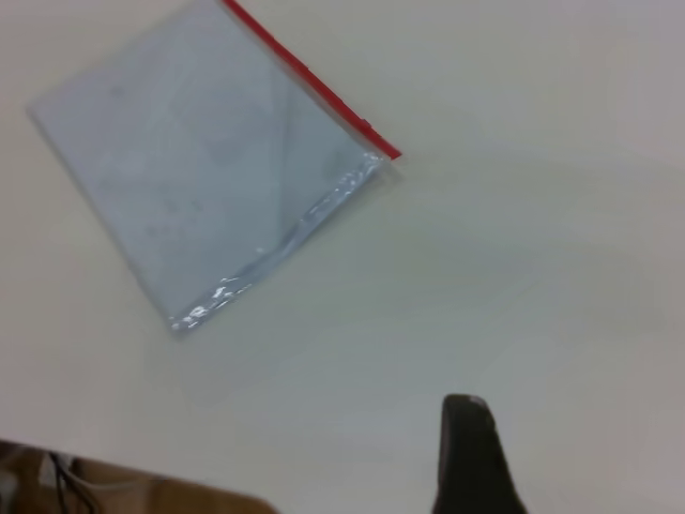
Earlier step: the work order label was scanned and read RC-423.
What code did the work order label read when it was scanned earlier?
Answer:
The work order label read RC-423.
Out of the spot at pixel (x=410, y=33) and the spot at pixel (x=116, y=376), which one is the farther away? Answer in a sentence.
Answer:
The farther one is the spot at pixel (x=410, y=33).
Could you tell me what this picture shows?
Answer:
A clear plastic bag with a red strip along one edge lies on a pale tabletop, with a dark gripper finger at the bottom and some cables at the lower left.
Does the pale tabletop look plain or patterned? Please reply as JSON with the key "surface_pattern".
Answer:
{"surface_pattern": "plain"}
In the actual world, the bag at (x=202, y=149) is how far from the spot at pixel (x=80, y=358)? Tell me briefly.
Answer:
20.8 centimetres or so.
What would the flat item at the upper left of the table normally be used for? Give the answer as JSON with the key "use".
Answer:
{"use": "holding and storing small items"}
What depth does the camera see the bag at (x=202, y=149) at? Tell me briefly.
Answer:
Approximately 58.9 centimetres.
